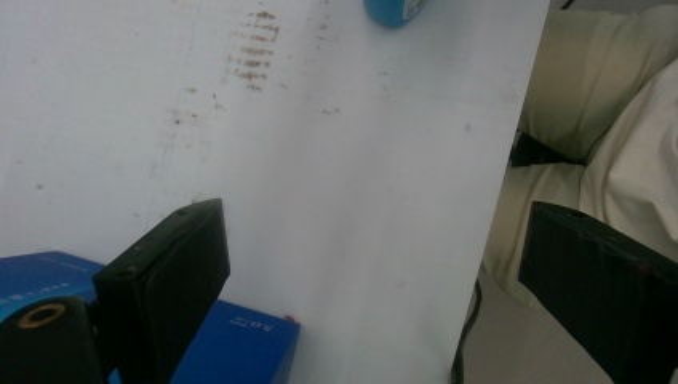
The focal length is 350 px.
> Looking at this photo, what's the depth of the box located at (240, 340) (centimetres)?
About 25.6 centimetres.
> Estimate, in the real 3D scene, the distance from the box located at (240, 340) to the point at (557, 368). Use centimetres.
About 89.5 centimetres.
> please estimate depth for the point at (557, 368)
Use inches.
About 32.8 inches.
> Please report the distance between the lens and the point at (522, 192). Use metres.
About 0.426 metres.
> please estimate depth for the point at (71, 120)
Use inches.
About 13.1 inches.
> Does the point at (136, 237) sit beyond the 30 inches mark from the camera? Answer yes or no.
No.
